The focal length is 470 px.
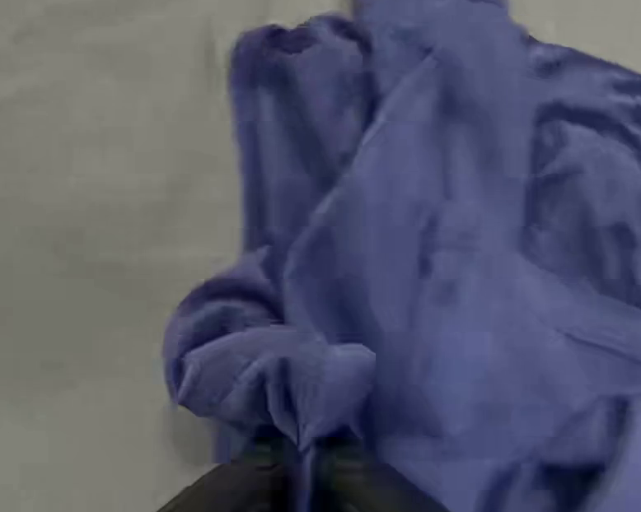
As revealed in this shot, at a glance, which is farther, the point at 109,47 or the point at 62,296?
the point at 109,47

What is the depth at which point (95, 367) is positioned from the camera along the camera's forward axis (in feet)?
0.467

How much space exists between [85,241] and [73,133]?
0.169 ft

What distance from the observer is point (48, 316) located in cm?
14.4

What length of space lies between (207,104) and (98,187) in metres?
0.059

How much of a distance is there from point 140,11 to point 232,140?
0.099 meters

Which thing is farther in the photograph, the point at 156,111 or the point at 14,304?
the point at 156,111

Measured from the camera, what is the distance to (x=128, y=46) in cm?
19.7

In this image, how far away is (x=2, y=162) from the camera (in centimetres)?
16.2

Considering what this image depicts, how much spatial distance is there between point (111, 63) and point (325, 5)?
118mm

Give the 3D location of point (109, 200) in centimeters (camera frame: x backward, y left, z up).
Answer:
(-16.5, 8.0, 2.0)

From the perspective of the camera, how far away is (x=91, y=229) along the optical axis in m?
0.160

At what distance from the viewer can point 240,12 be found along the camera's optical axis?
21.8 centimetres

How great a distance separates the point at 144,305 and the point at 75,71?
11.9 centimetres

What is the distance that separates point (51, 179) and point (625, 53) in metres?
0.382

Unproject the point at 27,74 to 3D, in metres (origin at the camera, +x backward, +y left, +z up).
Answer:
(-0.181, 0.138, 0.084)

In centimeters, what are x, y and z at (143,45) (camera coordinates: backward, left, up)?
(-19.8, 8.4, 10.0)

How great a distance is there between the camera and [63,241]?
156 millimetres

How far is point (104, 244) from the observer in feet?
0.520

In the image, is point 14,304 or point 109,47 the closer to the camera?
point 14,304

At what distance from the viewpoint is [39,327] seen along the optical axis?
0.142 meters
